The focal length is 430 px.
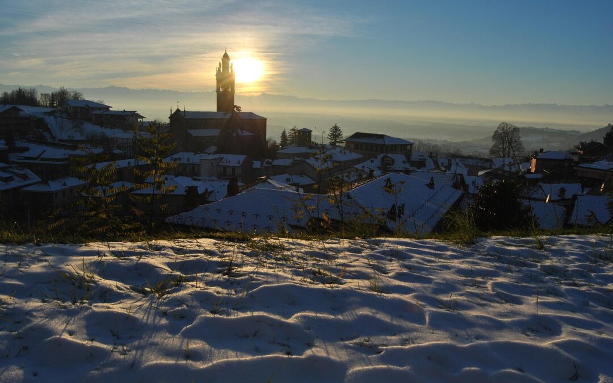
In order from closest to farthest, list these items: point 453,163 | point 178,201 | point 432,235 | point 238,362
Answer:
point 238,362 < point 432,235 < point 178,201 < point 453,163

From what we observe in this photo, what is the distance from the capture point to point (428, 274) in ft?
14.0

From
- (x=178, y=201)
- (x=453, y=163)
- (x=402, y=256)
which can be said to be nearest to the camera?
(x=402, y=256)

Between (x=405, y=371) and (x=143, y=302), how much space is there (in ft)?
6.43

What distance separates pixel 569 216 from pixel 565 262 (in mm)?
19145

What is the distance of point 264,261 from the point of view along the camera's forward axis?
4.49 metres

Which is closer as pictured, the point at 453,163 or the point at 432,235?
the point at 432,235

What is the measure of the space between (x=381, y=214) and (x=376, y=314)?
545 centimetres

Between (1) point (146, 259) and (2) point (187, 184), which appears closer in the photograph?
(1) point (146, 259)

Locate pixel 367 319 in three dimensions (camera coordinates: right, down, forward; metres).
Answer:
(0.45, 0.93, 3.11)

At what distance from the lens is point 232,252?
4652mm

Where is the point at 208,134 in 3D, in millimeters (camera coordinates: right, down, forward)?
(-18000, -10539, 78312)

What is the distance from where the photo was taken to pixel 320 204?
50.6ft

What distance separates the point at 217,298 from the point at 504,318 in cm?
222

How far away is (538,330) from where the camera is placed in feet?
10.1

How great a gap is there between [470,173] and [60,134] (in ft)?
228

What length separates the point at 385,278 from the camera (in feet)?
13.3

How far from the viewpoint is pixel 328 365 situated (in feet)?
8.12

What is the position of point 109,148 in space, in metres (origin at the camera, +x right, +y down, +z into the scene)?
(-3.96, -0.85, 8.55)

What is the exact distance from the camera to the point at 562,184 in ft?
112

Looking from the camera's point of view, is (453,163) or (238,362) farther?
(453,163)

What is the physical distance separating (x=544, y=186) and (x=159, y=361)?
1478 inches

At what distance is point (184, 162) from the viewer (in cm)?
5706
